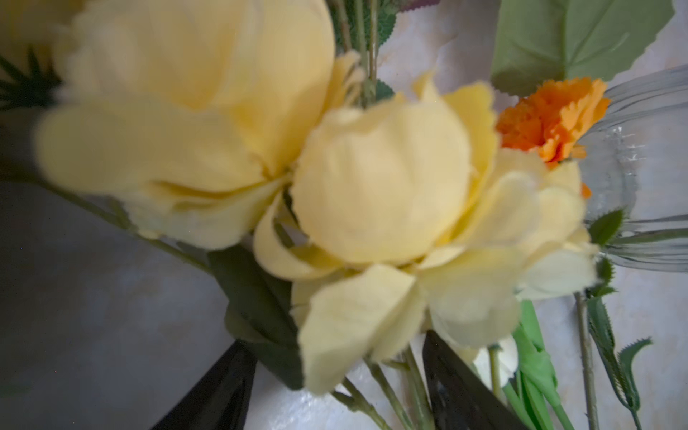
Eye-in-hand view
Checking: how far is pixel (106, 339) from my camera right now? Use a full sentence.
The distance between the lens and pixel (106, 339) is 3.3 inches.
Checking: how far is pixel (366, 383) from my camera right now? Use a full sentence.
The distance between the lens and pixel (366, 383) is 4.3 inches.
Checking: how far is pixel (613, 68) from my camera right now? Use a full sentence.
The distance between the lens and pixel (613, 68) is 4.2 inches.
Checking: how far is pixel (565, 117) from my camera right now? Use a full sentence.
The distance between the lens and pixel (565, 117) is 3.6 inches.
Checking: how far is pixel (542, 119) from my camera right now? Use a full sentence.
The distance between the lens and pixel (542, 119) is 3.9 inches.
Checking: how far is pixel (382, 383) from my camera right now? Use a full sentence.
The distance between the lens and pixel (382, 383) is 4.3 inches.
